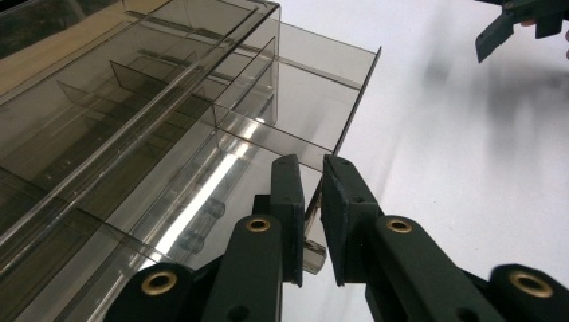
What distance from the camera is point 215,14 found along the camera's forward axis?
195 millimetres

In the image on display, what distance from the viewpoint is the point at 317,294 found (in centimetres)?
18.1

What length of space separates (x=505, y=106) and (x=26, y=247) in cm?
37.9

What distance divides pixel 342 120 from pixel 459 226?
13.0 centimetres

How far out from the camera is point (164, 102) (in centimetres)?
10.3

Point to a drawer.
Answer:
[316,201]

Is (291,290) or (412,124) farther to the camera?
(412,124)

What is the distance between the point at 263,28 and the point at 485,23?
1.263 feet

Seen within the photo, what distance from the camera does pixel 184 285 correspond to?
0.056 meters

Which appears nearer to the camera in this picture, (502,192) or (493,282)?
(493,282)

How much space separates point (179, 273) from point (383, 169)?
0.212 meters

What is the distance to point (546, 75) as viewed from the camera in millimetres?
336

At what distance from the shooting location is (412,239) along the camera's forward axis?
0.216 feet

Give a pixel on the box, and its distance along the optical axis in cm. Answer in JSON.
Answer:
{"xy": [134, 134], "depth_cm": 9.3}

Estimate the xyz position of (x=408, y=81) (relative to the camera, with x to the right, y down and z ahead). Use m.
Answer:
(0.135, -0.087, 0.316)

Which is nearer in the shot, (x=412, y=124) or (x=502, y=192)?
(x=502, y=192)

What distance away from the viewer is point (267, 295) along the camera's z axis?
0.167 feet

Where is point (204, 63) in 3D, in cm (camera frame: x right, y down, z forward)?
(-3.5, -4.3, 12.8)

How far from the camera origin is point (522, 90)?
1.040 ft
